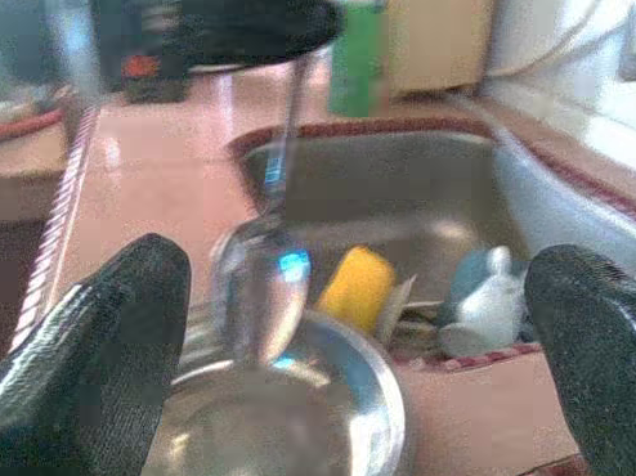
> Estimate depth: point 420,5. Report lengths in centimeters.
64.8 cm.
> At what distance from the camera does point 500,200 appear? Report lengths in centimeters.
62.0 cm.
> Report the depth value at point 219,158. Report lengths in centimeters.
52.4 cm.
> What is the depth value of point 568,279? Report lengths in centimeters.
8.4 cm.
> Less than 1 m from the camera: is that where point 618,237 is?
Yes.
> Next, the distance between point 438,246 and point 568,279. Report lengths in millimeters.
606 mm.
